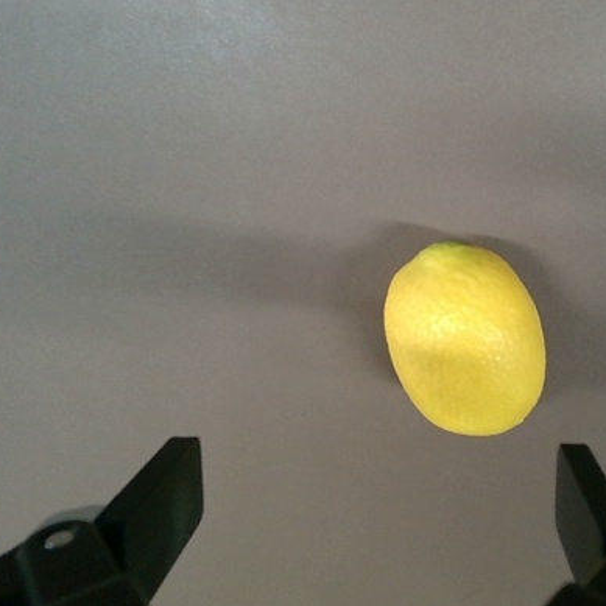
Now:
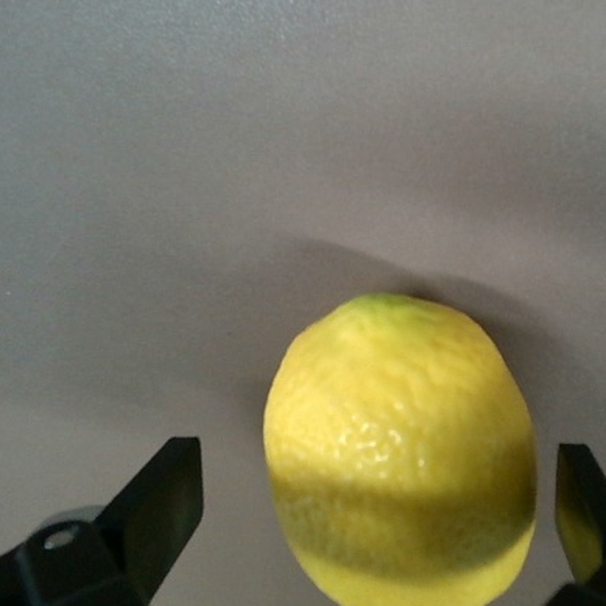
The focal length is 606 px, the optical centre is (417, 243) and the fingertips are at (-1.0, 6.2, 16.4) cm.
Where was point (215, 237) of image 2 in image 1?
[325, 228]
